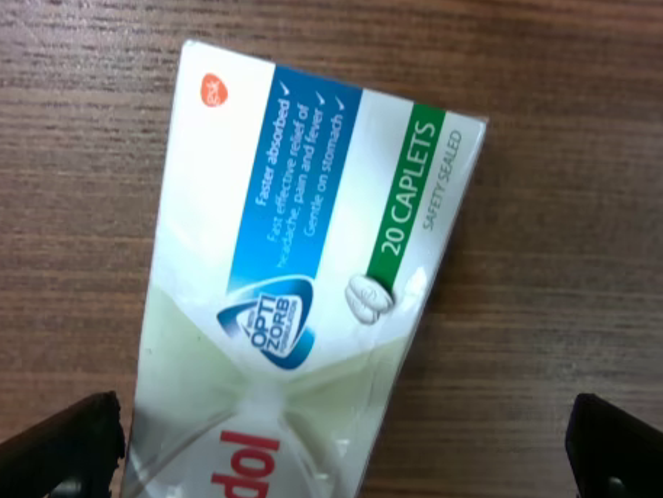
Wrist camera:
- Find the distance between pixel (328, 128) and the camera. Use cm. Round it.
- 8 centimetres.
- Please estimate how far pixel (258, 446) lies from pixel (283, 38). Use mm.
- 82 millimetres.
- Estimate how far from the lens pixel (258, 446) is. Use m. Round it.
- 0.09 metres.
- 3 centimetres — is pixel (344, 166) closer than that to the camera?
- No.
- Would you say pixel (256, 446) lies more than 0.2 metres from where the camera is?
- No.
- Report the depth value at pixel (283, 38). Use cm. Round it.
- 10 centimetres.
